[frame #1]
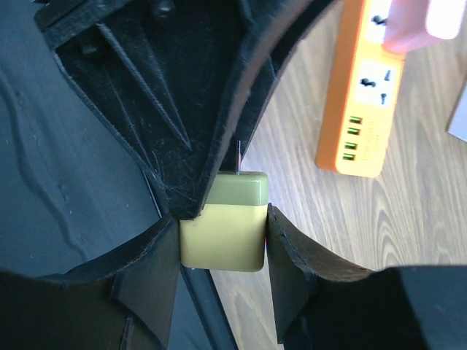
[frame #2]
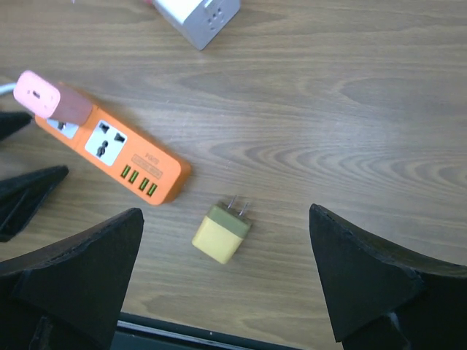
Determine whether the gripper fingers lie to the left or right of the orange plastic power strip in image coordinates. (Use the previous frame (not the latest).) Left.
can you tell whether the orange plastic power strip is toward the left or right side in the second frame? Left.
